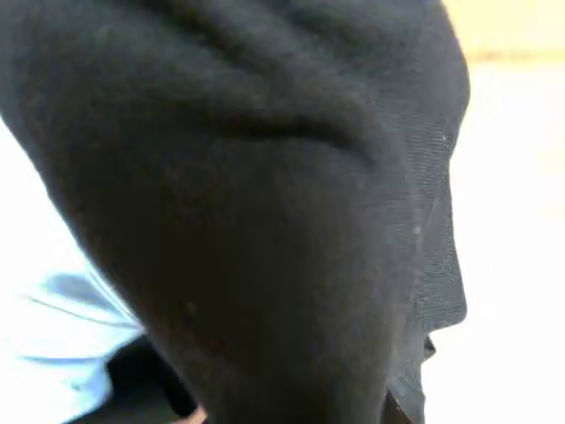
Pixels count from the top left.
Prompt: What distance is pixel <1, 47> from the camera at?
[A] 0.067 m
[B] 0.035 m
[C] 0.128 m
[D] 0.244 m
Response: [C] 0.128 m

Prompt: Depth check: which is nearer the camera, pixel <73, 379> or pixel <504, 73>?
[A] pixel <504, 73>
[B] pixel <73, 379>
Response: [B] pixel <73, 379>

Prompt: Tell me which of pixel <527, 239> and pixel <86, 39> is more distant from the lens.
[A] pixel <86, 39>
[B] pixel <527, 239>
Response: [B] pixel <527, 239>

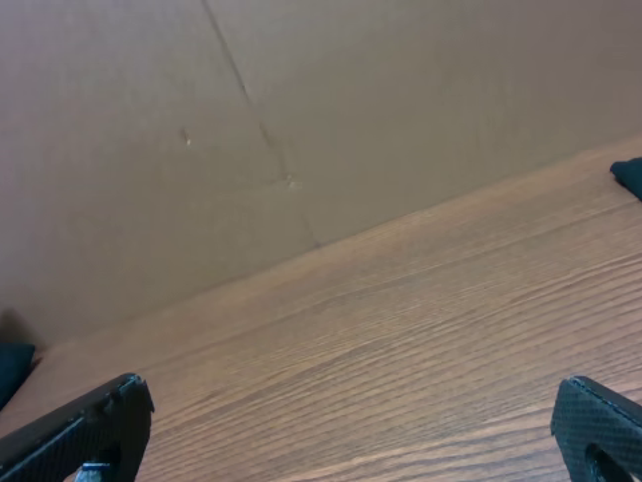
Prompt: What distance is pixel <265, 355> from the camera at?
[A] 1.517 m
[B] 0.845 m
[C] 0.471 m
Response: [C] 0.471 m

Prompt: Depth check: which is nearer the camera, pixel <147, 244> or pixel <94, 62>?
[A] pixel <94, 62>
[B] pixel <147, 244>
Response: [A] pixel <94, 62>

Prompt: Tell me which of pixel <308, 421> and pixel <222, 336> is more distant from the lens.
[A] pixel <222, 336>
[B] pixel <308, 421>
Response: [A] pixel <222, 336>

